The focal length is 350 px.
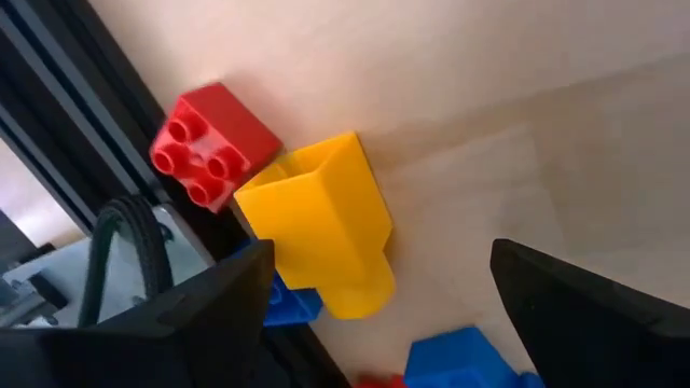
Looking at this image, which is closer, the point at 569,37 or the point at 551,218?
the point at 569,37

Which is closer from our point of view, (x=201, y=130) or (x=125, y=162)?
(x=201, y=130)

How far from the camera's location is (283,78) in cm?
11.2

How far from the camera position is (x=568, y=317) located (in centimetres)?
7.3

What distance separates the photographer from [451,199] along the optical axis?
11.2 cm

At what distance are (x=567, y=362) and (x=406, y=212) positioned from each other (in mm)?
62

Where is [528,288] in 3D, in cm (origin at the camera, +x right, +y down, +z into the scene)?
(4.5, 2.3, 8.6)

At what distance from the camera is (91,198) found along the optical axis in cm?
15.5

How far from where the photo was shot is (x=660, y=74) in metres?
0.08

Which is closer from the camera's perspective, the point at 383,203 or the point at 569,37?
the point at 569,37

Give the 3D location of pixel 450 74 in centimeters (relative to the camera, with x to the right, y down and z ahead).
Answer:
(2.8, -3.3, 9.4)

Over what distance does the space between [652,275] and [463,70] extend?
82mm

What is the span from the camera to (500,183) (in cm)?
10.4

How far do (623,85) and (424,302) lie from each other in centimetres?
9.6

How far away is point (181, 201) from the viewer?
0.444ft

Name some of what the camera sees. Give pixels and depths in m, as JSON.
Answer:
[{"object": "red four-stud brick", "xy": [210, 142], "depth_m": 0.111}, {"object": "tall yellow plastic block", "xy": [322, 220], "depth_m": 0.100}]

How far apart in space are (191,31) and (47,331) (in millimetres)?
107

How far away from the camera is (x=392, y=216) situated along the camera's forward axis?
124mm
